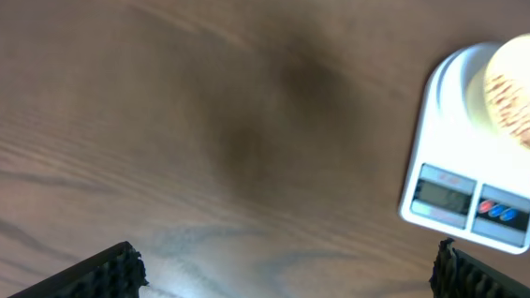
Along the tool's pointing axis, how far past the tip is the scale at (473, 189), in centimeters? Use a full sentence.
The approach-axis offset between the TCP and the scale at (473, 189) is 20.5 cm.
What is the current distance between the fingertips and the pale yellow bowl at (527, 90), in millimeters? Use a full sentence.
Measured at the fingertips, my distance to the pale yellow bowl at (527, 90) is 358 mm.
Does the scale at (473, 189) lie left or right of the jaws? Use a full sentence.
For alignment with the scale at (473, 189), the direction of travel is right.
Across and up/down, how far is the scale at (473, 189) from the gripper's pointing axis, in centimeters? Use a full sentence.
Aligning the claw with the scale at (473, 189) in the gripper's frame takes 19.6 cm right and 10.0 cm down.
